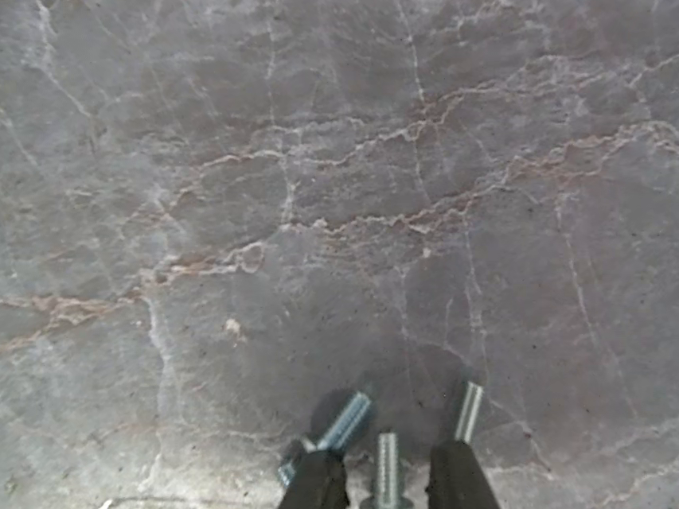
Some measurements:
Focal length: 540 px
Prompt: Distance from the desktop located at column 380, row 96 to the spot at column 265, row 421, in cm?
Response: 7.2

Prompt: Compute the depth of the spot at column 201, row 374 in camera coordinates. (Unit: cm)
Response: 12.4

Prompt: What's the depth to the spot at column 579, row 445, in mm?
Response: 124

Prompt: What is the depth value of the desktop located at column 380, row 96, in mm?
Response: 115

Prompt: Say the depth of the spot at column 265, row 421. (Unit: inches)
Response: 4.9

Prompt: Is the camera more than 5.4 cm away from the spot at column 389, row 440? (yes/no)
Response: Yes.

